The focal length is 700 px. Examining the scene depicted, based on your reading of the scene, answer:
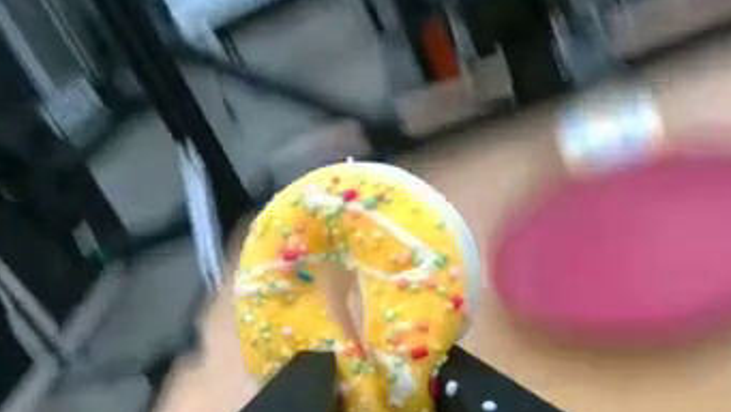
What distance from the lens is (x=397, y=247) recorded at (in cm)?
10.2

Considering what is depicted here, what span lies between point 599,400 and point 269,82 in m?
0.463

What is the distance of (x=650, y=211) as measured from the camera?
470 millimetres

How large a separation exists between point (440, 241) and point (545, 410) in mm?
32

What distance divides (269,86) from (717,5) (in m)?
0.430

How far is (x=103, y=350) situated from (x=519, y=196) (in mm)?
2588

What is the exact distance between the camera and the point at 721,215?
0.435 m

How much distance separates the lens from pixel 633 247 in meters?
0.448

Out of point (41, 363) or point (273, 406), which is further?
point (41, 363)

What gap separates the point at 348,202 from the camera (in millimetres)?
106

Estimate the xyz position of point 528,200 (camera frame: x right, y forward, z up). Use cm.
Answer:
(11.3, 50.1, 0.3)

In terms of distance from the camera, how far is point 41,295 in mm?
3107

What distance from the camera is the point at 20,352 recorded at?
2756 mm

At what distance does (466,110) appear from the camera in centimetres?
72.6

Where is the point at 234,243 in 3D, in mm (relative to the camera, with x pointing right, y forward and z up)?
(-143, 748, -41)

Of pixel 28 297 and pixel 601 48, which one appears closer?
pixel 601 48

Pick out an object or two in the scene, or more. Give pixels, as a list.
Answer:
- yellow sprinkled donut (354, 314)

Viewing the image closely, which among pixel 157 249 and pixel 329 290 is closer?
pixel 329 290
